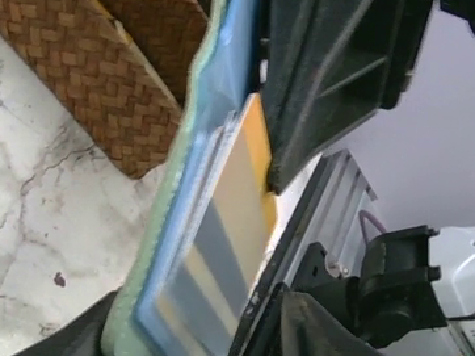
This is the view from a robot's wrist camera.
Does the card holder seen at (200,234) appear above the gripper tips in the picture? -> Yes.
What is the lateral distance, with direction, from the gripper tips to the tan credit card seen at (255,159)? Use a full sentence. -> To be in line with the tan credit card seen at (255,159), the fingertips should slide 1.4 centimeters right.
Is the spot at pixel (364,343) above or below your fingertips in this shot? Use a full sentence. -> The spot at pixel (364,343) appears below the fingertips in the shot.
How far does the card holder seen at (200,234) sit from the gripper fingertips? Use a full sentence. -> The Euclidean distance from the gripper fingertips to the card holder seen at (200,234) is 2.4 centimeters.
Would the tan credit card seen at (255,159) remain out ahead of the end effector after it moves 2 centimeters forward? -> Yes.
